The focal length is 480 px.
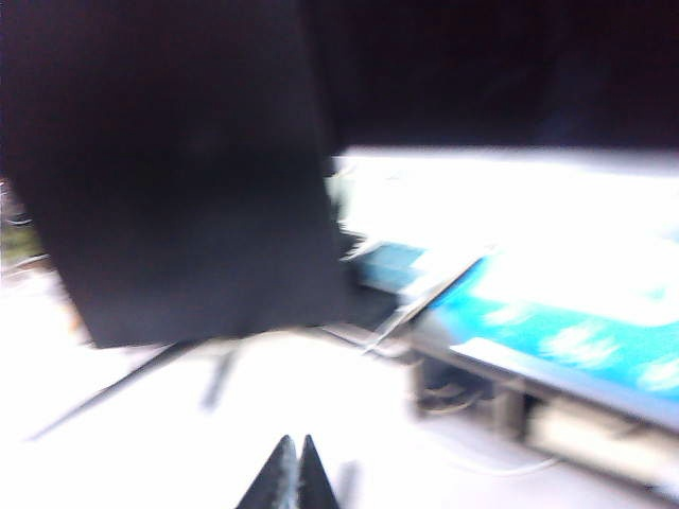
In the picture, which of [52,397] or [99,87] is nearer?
[99,87]

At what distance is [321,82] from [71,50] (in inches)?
9.07

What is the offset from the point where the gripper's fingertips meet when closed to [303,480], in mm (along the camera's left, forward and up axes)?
(-2, -15, -1)

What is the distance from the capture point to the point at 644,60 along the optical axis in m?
0.326

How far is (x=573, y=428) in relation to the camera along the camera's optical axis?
36.7 cm

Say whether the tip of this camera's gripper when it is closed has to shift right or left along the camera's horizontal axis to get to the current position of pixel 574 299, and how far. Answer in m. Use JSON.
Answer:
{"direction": "right", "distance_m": 0.180}

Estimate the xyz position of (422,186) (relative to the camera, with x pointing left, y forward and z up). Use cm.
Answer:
(-10.8, 67.5, 9.4)

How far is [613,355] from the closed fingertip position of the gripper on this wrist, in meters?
0.295

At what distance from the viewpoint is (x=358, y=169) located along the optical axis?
48.5 cm

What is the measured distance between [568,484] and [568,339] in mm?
154

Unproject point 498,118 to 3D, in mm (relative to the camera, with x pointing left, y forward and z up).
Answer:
(-123, 391, 109)

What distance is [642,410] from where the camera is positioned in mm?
317

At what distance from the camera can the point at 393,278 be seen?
69.1 centimetres

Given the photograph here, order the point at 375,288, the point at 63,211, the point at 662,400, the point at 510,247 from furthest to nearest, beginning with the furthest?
the point at 375,288
the point at 63,211
the point at 510,247
the point at 662,400

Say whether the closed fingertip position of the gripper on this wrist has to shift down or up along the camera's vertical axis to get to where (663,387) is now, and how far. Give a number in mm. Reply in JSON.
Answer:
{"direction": "down", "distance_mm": 48}

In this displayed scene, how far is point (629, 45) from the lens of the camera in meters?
0.327

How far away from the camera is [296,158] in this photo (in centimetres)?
48.7

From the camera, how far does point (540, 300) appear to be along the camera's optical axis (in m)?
0.368

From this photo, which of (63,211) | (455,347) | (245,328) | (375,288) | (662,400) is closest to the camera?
(662,400)

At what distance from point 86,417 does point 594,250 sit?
579 millimetres

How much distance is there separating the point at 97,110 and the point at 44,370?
0.400m

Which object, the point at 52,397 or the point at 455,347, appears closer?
the point at 455,347

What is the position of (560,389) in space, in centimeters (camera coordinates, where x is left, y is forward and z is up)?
(-15.6, 35.1, -9.9)

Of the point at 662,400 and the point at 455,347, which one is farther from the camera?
the point at 455,347

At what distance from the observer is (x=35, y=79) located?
458 millimetres

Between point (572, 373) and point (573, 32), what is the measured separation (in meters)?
0.241

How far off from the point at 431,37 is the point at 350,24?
0.076 m
